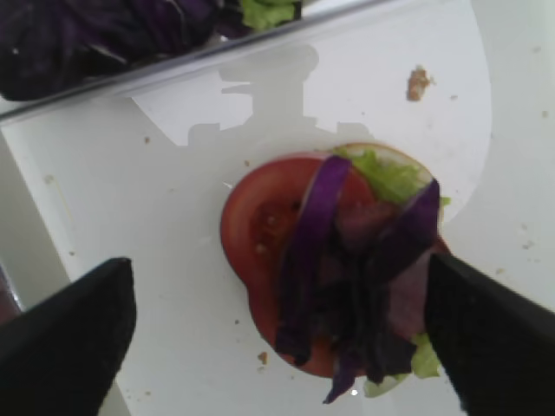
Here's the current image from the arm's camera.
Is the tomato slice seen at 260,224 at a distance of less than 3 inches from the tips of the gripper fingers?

yes

